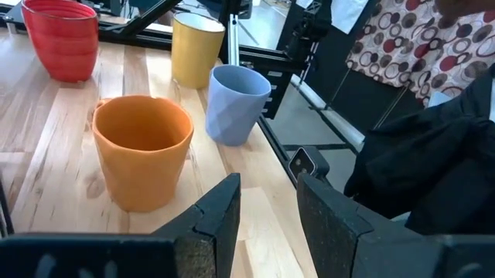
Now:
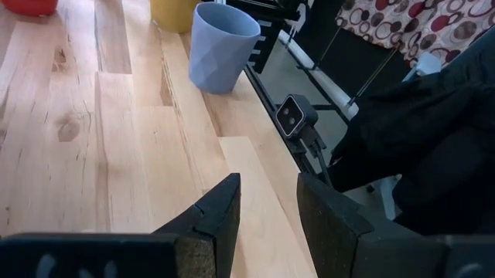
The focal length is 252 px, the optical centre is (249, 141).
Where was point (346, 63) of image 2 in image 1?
[358, 103]
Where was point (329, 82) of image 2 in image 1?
[342, 121]
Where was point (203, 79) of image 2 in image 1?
[219, 133]
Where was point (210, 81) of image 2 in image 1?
[225, 135]
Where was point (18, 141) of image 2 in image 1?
[52, 199]
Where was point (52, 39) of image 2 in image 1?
[86, 101]
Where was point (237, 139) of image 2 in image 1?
[251, 191]
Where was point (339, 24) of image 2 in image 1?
[349, 66]
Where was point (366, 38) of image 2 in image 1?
[376, 78]
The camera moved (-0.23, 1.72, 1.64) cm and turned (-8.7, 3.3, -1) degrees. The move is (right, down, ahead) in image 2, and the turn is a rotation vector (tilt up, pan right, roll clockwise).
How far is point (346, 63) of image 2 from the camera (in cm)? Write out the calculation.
In image 1: (358, 103)
Lens distortion: small
Without the rotation = (358, 103) rotated by (8.7, -3.3, 1) degrees = (346, 66)
Disparity in y = 66 - 63 = 3 px, too small to triangulate
Depth by eye ≈ 222.1 cm
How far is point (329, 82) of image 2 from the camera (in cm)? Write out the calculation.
In image 1: (342, 121)
Lens distortion: small
Without the rotation = (342, 121) rotated by (8.7, -3.3, 1) degrees = (328, 84)
Disparity in y = 84 - 82 = 2 px, too small to triangulate
Depth by eye ≈ 236.4 cm
